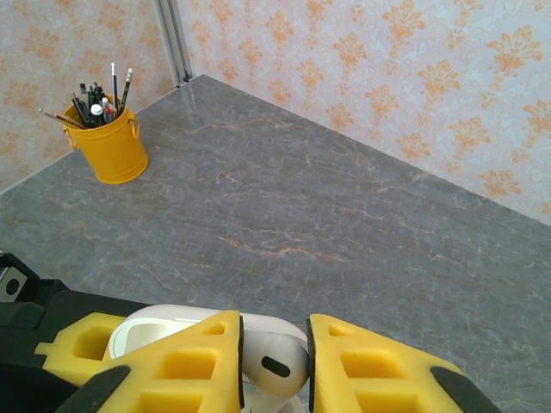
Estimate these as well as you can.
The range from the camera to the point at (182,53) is 78.6 centimeters.
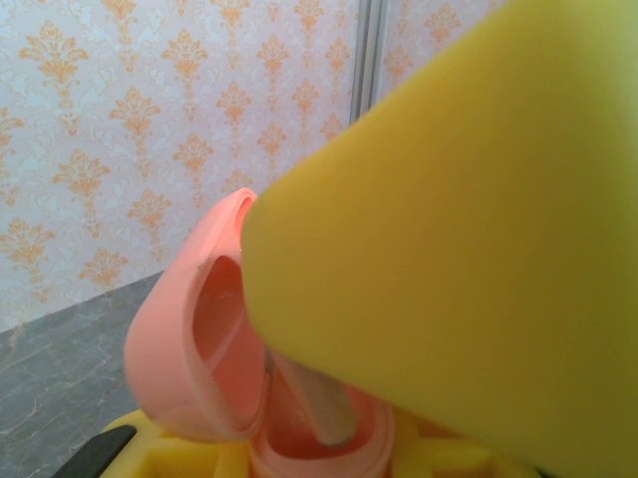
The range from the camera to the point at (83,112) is 42.3 centimeters.
